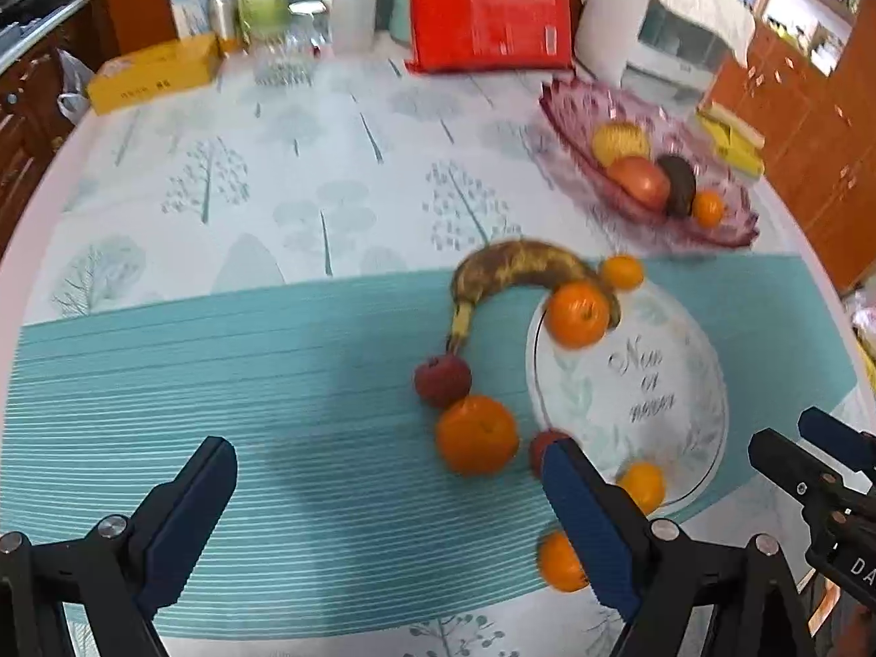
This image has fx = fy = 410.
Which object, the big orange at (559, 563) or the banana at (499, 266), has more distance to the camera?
the banana
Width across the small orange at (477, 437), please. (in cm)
roughly 4.4 cm
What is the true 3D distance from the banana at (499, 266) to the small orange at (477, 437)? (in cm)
roughly 12.5 cm
